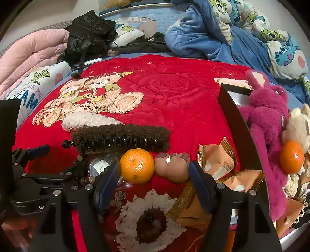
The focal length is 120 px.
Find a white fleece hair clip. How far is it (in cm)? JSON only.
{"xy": [87, 119], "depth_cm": 15.5}
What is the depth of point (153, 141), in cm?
13.8
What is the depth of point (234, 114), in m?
0.154
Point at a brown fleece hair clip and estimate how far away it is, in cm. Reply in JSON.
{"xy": [120, 137], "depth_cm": 12.8}
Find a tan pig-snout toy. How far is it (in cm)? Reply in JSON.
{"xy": [172, 166], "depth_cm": 11.4}
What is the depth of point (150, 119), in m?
0.200
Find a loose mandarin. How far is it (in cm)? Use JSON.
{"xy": [137, 165], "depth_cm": 11.3}
